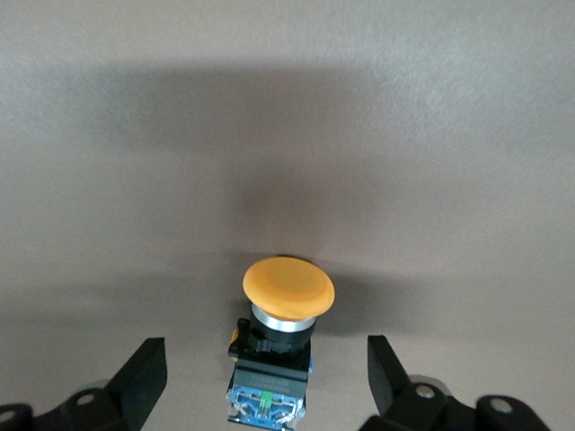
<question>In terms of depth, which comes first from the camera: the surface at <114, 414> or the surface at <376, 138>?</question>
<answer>surface at <114, 414></answer>
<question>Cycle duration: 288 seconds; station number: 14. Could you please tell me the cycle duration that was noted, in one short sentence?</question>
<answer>The cycle duration was 288 seconds.</answer>
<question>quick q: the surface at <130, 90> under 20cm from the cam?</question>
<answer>Yes</answer>
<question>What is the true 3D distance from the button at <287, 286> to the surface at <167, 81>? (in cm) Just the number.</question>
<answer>10.0</answer>
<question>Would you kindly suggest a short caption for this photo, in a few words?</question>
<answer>Yellow push button between gripper fingers</answer>
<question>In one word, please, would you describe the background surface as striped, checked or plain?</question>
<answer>Plain</answer>
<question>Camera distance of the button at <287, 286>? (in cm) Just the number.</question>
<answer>14.8</answer>
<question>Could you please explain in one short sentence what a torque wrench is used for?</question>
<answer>A torque wrench is used to tighten bolts or nuts to a specific torque.</answer>
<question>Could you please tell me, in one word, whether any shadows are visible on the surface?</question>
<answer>Yes</answer>
